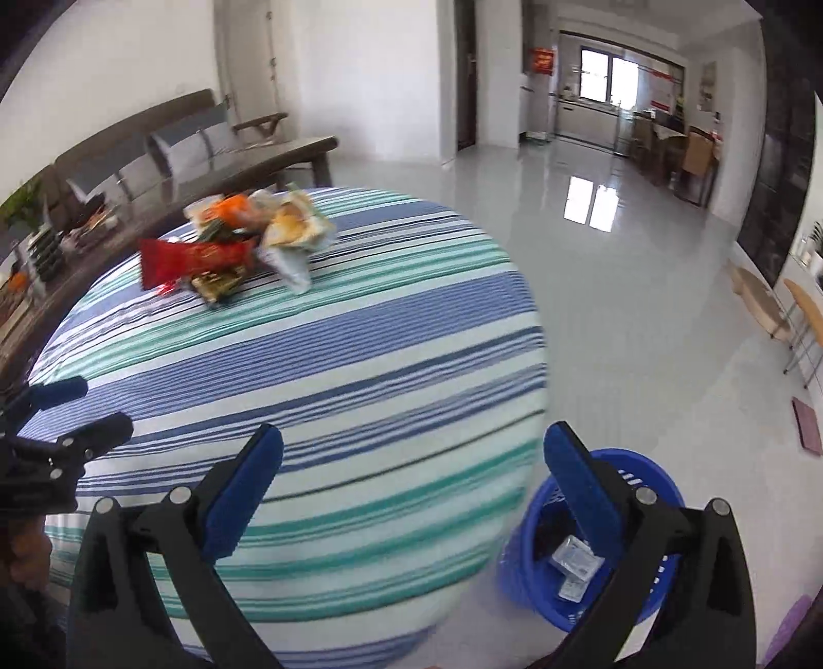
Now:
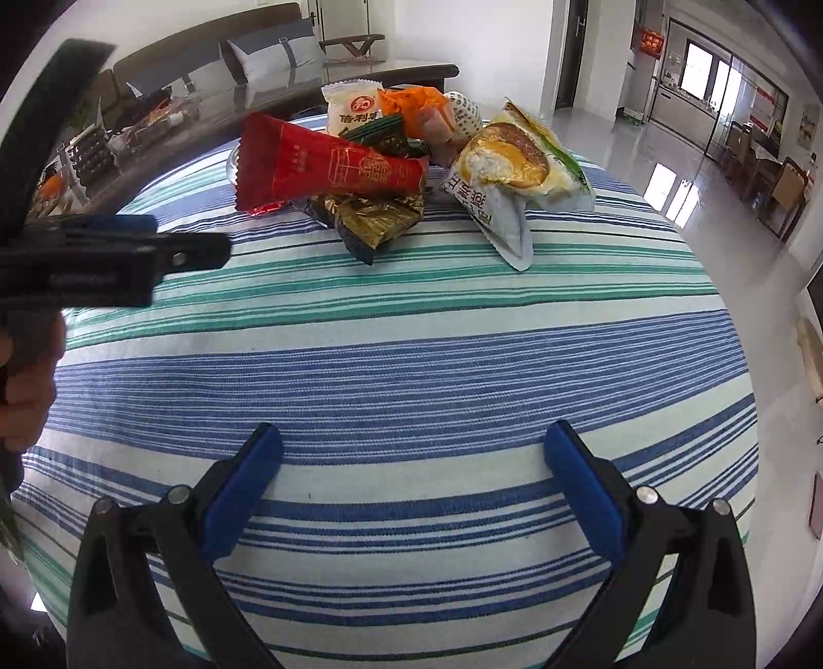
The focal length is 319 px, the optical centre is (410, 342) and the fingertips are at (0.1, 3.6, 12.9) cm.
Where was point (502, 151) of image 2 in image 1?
[284, 222]
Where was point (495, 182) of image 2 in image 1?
[274, 245]
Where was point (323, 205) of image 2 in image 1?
[192, 283]
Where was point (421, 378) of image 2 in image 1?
[231, 361]
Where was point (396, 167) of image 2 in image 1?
[227, 250]
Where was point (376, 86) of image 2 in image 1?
[215, 200]
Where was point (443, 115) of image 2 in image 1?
[246, 212]
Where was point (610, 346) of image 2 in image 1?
[351, 323]
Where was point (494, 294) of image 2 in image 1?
[281, 312]
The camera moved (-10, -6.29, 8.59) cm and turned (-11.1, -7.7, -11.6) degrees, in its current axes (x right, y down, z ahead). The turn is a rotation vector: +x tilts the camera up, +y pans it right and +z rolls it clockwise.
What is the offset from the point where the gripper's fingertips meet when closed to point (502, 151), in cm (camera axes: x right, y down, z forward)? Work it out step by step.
In image 1: (284, 222)
Lens distortion: too large to triangulate
Depth by eye ≈ 14.5 cm
Right of the camera ≈ 5.0 cm
Down from the camera ≈ -10.3 cm
From the fingertips = (right, down, depth) - fingertips = (5.0, -10.3, 14.5) - (0.1, 3.6, 12.9) = (4.9, -13.9, 1.6) cm
Would the fingertips close on that exact spot? no
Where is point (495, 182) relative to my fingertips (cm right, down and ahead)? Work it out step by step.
In image 1: (274, 245)
Lens distortion: too large to triangulate
Depth by eye ≈ 14.3 cm
Right of the camera ≈ 4.3 cm
Down from the camera ≈ -8.1 cm
From the fingertips = (right, down, depth) - fingertips = (4.3, -8.1, 14.3) - (0.1, 3.6, 12.9) = (4.2, -11.7, 1.4) cm
Would the fingertips close on that exact spot? no
